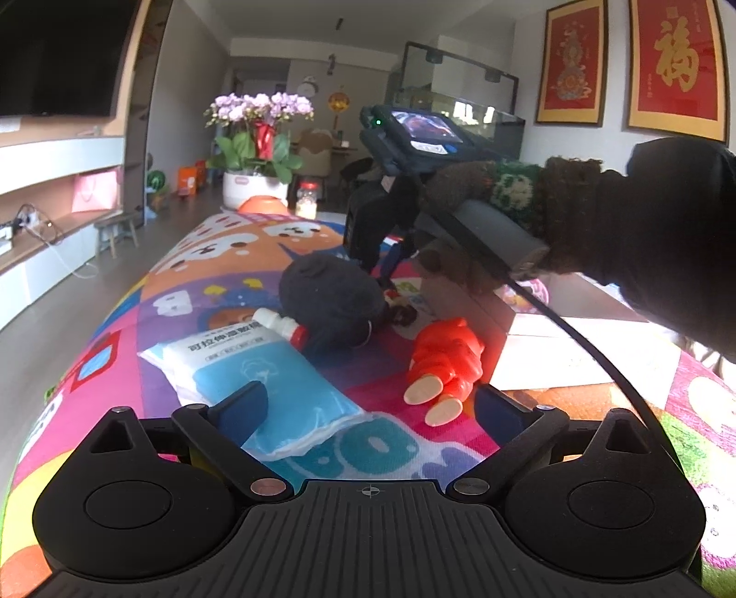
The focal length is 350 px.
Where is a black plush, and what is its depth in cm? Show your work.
Location: (325, 291)
Edge pixels: (305, 255), (357, 345)
Size in pixels = sqrt((357 - 305)**2 + (345 - 255)**2) = 104 px
Actual size ~ 8.2 cm
Depth = focal length * actual size / size in pixels = 350 * 8.2 / 104 = 27.6 cm
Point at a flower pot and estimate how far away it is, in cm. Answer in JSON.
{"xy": [238, 187], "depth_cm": 110.5}
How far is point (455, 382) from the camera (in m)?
0.195
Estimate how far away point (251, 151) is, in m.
1.099
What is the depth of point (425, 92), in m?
2.246
